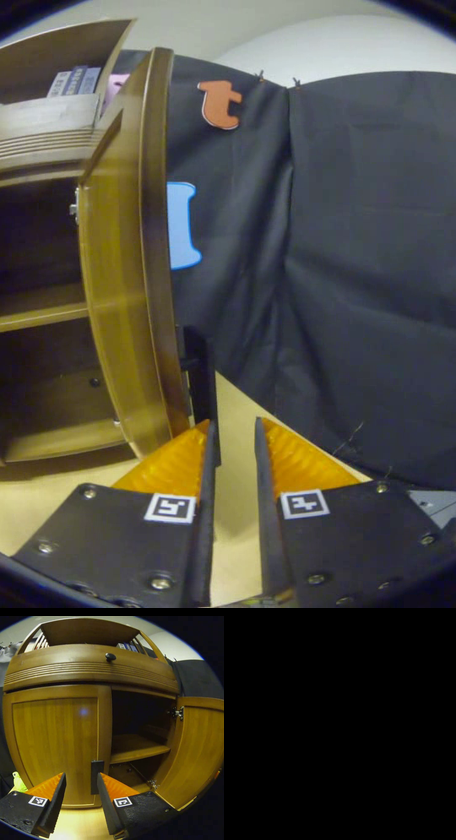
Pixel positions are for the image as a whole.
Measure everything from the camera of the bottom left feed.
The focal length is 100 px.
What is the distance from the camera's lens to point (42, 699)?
162 millimetres

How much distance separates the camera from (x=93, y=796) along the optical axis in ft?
0.87

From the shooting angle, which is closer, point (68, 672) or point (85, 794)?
point (68, 672)

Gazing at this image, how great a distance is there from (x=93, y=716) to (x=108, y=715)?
35mm

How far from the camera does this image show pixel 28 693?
0.474 feet

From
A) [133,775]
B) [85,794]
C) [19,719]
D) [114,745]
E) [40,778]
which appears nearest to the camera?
[19,719]

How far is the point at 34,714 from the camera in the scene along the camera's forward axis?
0.527 feet

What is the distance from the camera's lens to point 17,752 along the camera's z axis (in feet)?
0.49

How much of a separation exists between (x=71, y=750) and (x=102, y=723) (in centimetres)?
10.1

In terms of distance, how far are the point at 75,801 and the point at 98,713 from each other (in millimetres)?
347

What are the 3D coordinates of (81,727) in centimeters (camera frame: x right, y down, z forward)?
(-6.7, -0.2, 21.0)

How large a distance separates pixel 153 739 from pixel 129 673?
32.6 centimetres

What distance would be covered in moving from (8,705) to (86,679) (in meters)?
0.20

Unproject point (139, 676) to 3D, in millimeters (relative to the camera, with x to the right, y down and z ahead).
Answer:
(87, -155, 235)

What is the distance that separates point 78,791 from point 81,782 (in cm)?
5.1

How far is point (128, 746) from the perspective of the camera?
1.148ft

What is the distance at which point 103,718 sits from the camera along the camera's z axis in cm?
22.3

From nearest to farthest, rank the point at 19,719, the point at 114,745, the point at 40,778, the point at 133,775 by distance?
1. the point at 19,719
2. the point at 40,778
3. the point at 114,745
4. the point at 133,775

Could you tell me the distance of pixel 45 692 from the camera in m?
0.16

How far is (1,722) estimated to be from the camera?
0.31 metres

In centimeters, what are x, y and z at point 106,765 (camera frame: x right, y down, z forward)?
(-1.1, 11.2, 24.7)

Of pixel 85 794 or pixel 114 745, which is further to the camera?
pixel 114 745

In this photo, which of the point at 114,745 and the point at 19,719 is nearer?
the point at 19,719
